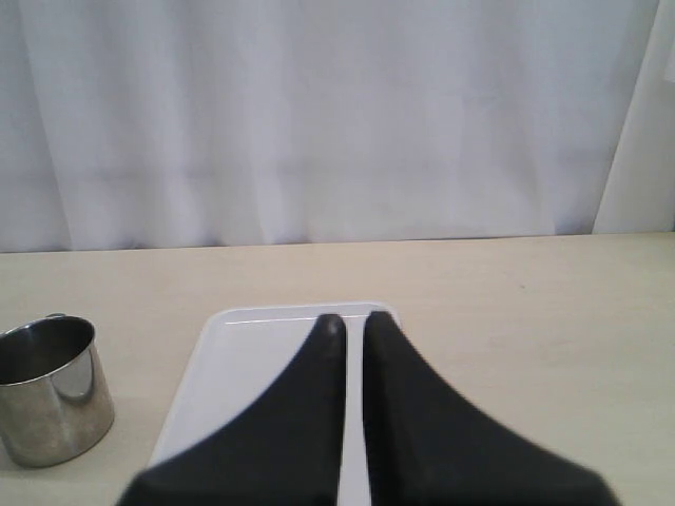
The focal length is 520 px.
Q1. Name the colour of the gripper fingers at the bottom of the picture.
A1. Black

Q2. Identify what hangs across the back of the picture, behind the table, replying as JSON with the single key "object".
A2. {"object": "curtain"}

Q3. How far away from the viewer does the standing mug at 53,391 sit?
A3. about 36.5 cm

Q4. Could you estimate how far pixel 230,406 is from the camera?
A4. about 44.0 cm

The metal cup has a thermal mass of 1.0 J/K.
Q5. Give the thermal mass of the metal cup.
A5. 1.0 J/K

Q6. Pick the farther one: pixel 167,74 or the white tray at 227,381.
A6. pixel 167,74

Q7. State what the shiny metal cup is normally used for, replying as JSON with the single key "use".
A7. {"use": "holding drinks or other liquids"}

